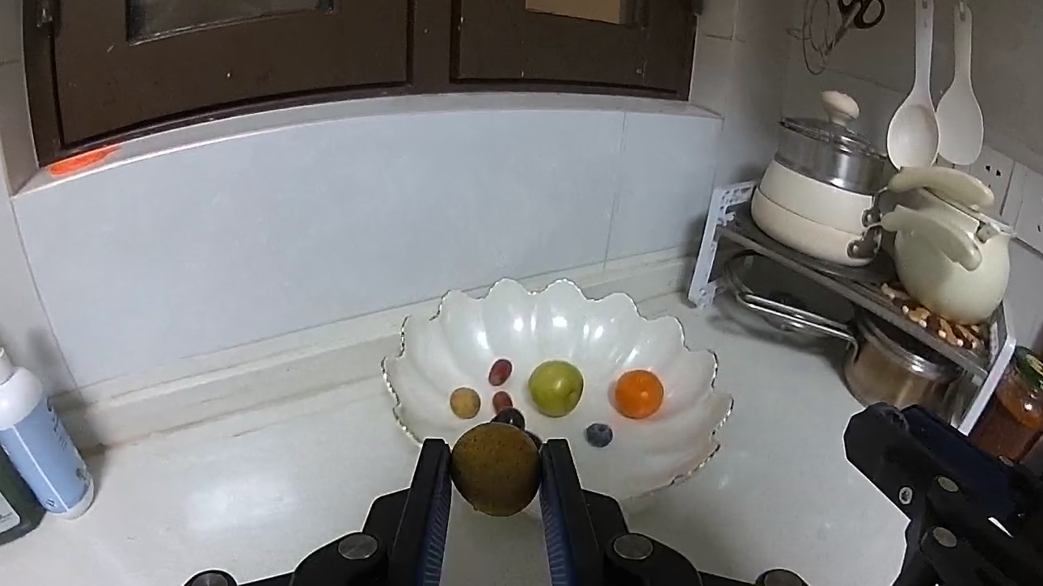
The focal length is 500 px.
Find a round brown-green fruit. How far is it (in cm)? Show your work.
Position in the image: (495, 470)
Opposite edges: (474, 427), (526, 506)
Size in pixels = sqrt((526 - 474)^2 + (506 - 427)^2) = 95 px
True size ≈ 2.3 cm
Distance from the camera = focal length * true size / size in pixels = 500 * 2.3 / 95 = 12.1 cm
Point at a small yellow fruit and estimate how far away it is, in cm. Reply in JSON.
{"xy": [464, 402], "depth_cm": 41.4}
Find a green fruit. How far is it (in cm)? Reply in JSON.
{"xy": [554, 389], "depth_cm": 40.8}
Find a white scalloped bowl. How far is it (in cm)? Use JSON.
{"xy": [661, 343], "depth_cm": 45.6}
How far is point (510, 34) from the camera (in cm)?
44.5
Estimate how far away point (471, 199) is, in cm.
45.1
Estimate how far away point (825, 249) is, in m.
0.448
